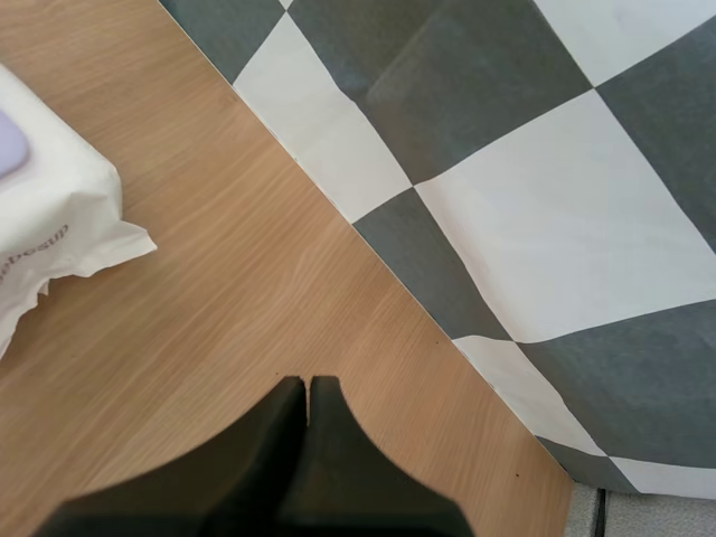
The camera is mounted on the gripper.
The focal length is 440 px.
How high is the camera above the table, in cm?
30.4
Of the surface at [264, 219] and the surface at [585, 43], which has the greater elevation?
surface at [585, 43]
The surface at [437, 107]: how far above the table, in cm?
15.5
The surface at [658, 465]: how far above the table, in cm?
12.9
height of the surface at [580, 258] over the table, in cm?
17.6
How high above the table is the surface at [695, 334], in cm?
21.0
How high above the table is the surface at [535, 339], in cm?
10.4
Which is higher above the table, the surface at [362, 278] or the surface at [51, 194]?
surface at [51, 194]
